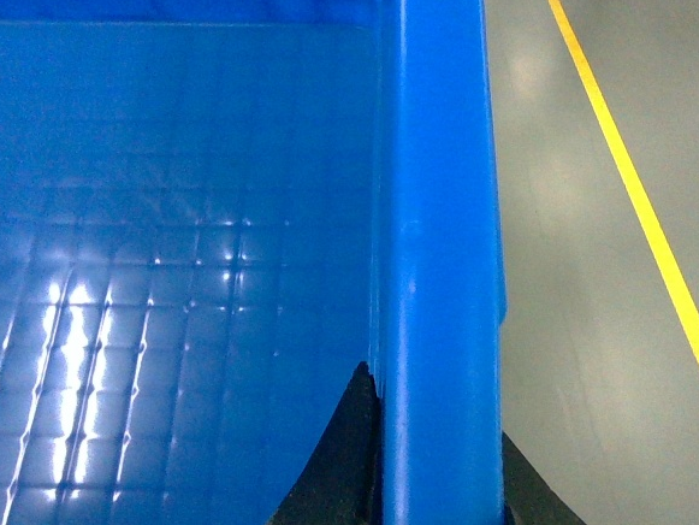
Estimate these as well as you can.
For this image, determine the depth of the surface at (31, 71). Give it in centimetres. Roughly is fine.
Approximately 28 cm.
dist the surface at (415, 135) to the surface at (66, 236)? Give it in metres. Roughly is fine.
Approximately 0.24 m.
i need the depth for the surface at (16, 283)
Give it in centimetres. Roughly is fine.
Approximately 25 cm.
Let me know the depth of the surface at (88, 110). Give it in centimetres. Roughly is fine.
27 cm.
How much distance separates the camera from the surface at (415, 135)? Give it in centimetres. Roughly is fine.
I'd estimate 8 cm.
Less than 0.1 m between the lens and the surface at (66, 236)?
no
